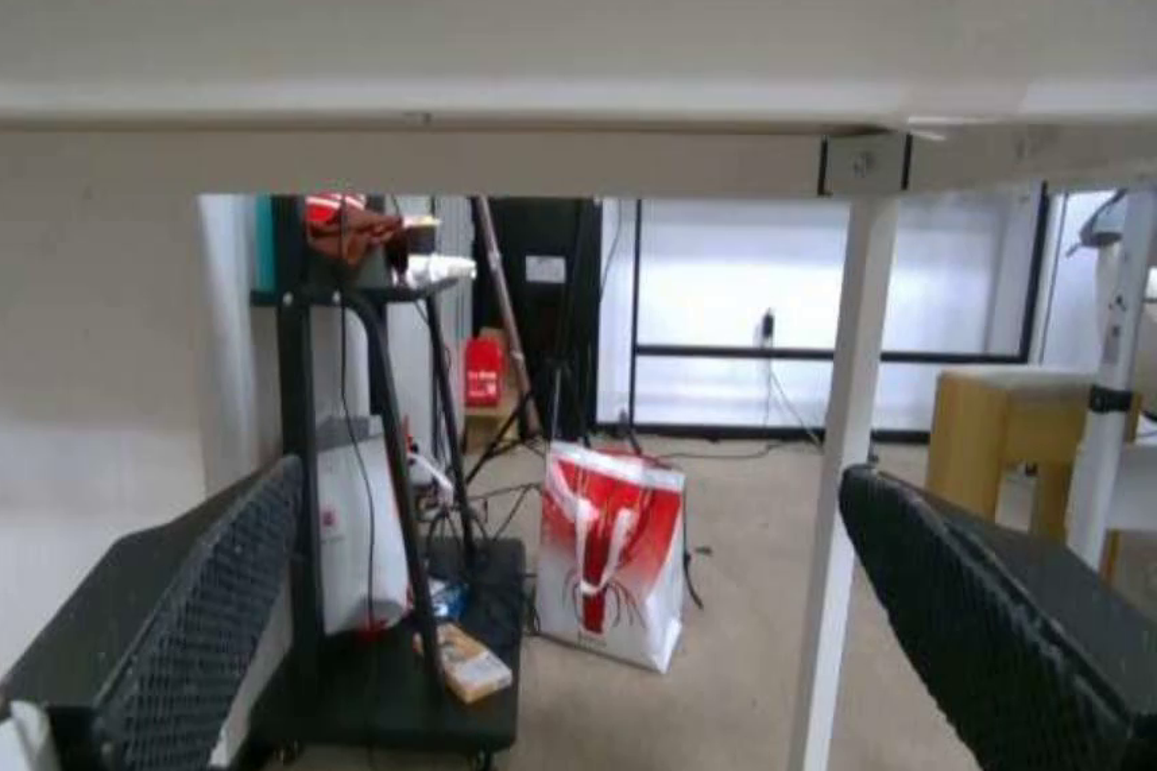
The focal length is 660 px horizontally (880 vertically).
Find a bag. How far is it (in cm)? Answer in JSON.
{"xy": [611, 566], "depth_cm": 130.9}
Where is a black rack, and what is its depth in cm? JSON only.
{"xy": [349, 688], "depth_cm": 111.1}
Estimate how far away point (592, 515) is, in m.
1.327
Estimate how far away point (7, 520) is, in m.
0.933
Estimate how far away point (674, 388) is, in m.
2.965
